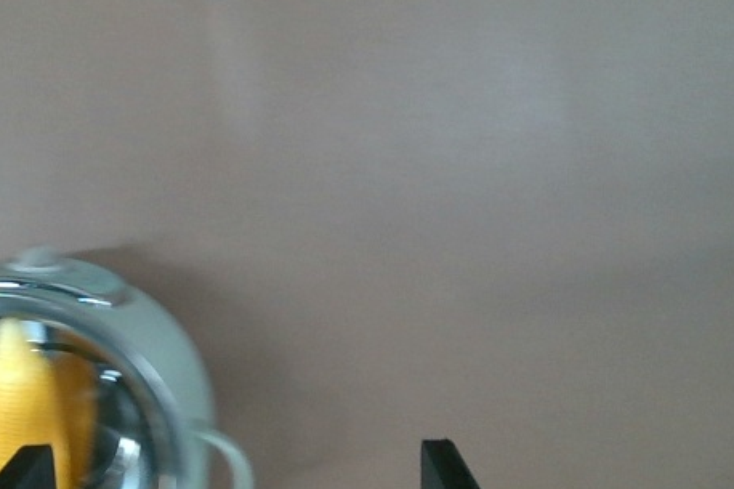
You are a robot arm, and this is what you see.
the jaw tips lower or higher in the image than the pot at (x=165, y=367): lower
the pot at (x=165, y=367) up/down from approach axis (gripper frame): down 5.8 cm
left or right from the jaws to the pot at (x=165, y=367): left
